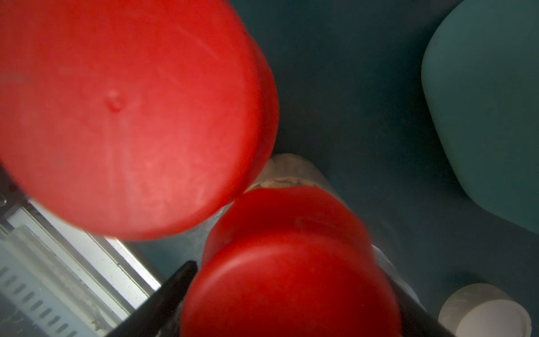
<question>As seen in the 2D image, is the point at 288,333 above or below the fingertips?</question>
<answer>below</answer>
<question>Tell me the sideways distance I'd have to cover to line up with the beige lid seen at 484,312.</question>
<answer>8.4 inches right</answer>
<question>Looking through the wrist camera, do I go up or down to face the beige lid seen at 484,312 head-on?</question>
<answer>down</answer>
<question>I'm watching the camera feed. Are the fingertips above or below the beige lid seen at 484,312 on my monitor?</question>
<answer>above</answer>
